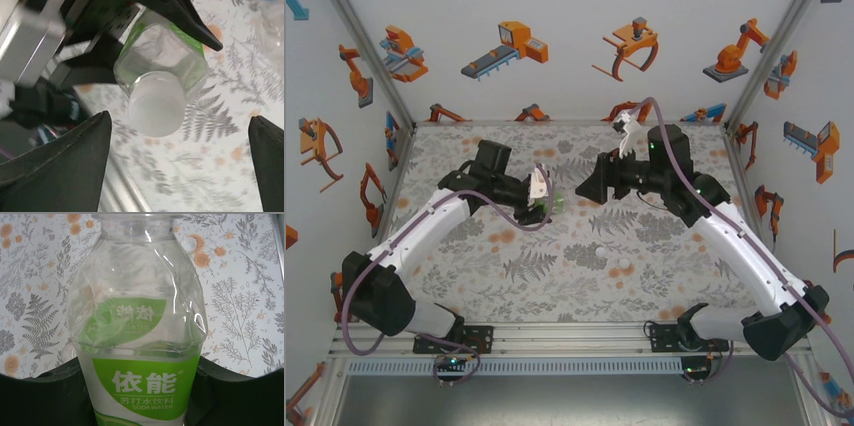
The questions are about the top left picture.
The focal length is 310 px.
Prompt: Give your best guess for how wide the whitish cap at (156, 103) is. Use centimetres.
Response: 3 cm

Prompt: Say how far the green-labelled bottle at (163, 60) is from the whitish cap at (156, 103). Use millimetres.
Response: 46 mm

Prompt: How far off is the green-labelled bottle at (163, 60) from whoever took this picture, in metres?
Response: 0.21 m

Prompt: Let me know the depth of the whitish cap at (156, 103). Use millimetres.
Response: 171 mm

